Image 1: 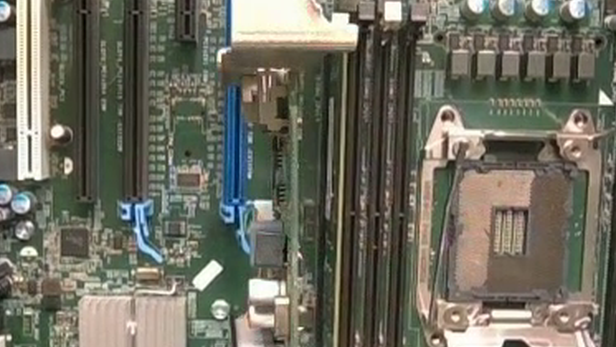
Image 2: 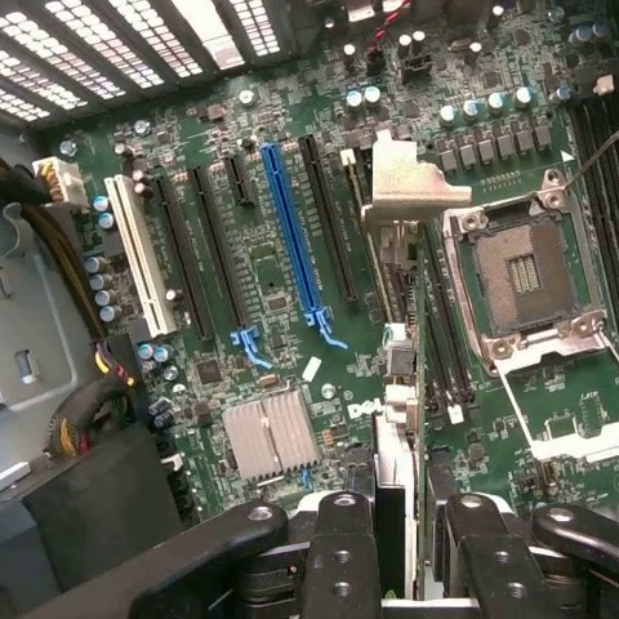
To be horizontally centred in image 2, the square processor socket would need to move left.
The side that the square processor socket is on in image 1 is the right.
